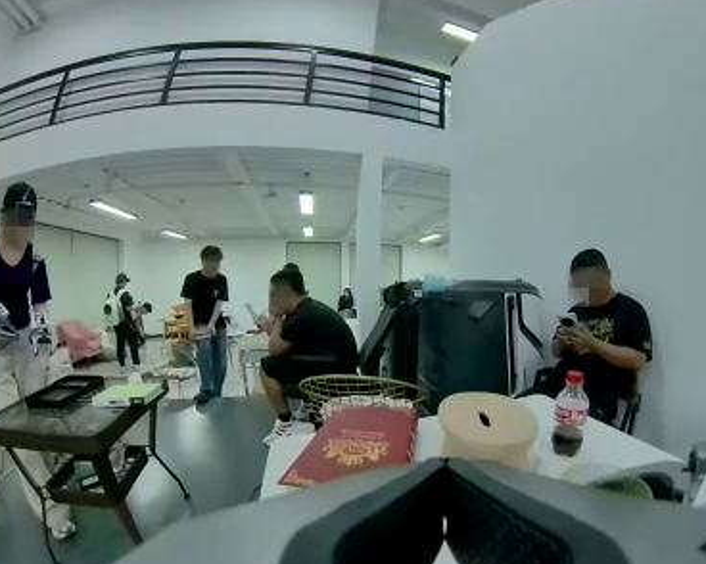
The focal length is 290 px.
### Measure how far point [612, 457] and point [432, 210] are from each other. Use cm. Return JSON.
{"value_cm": 512}

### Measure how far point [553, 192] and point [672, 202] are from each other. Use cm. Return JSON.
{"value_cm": 77}

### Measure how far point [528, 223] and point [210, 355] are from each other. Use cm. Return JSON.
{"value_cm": 313}

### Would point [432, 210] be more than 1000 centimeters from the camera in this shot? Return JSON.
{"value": false}

